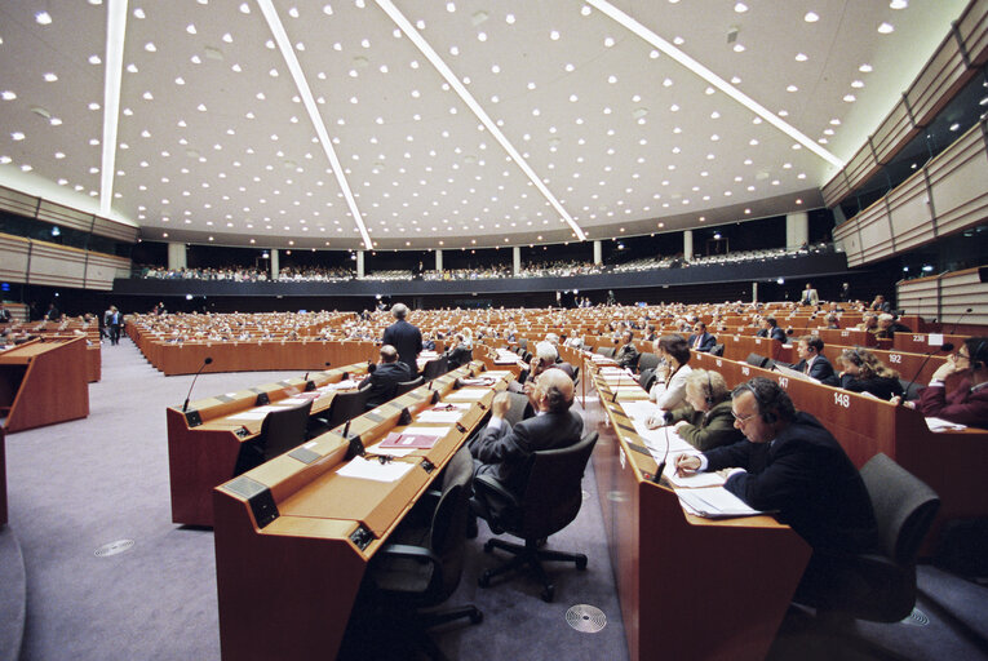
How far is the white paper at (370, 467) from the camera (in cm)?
199.0
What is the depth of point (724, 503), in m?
1.624
